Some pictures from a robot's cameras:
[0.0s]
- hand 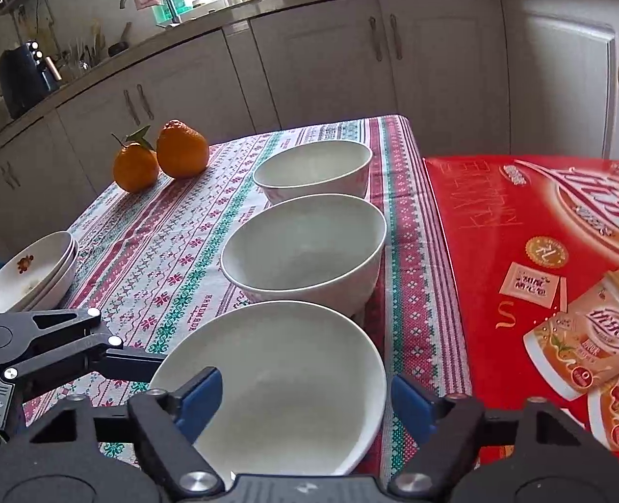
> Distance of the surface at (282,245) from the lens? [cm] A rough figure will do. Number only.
28
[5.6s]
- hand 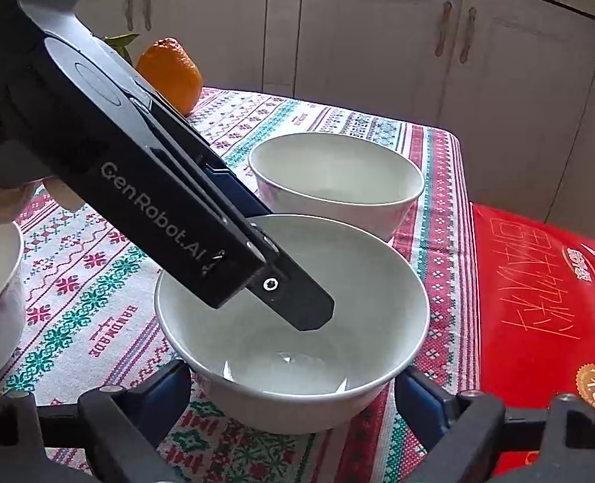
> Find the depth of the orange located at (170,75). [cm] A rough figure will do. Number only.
44
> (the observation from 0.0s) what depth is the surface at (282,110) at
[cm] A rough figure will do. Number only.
112
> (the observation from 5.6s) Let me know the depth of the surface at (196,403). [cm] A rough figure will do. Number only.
18
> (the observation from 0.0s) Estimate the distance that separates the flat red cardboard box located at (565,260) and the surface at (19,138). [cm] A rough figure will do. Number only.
183
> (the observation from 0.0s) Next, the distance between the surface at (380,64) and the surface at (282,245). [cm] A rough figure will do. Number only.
95
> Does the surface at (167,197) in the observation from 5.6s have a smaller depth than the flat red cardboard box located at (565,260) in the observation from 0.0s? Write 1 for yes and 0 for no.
1
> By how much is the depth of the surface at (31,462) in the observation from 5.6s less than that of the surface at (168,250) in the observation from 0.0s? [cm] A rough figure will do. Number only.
33
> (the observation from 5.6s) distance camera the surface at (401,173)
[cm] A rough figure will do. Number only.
29
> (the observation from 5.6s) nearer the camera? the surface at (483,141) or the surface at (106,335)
surface at (106,335)
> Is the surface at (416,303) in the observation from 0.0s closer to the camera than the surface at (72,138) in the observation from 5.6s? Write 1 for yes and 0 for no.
0
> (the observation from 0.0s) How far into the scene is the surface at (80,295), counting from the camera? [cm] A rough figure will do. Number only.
35
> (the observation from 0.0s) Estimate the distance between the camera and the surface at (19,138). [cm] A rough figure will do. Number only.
118
